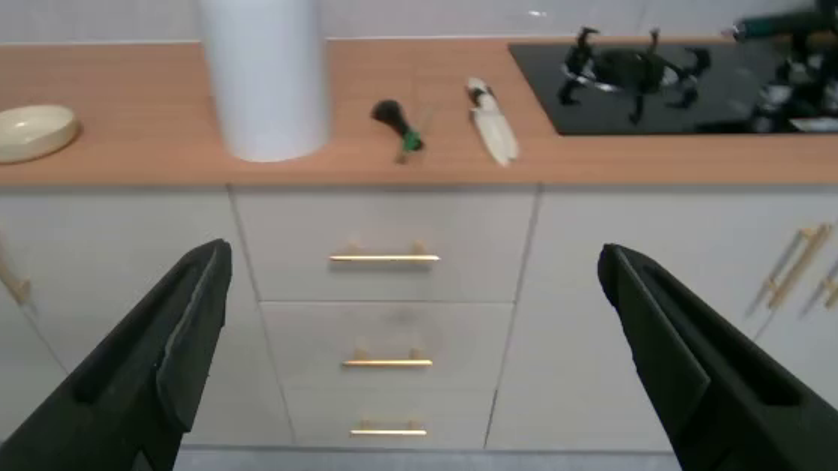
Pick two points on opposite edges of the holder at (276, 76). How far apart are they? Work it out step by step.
Physical span ≈ 12.9 cm
Opposite edges: (212, 84), (327, 71)
Span in pixels = √((327 - 212)² + (84 - 71)²) = 116 px
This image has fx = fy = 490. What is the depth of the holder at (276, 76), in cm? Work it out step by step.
Depth = focal length · physical span / span in pixels = 490 · 12.9 / 116 = 54.5 cm
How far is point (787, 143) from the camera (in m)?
0.614
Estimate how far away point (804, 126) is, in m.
0.633
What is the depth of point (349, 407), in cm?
89.0
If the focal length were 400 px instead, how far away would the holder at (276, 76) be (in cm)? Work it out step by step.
Depth = focal length · physical span / span in pixels = 400 · 12.9 / 116 = 44.5 cm
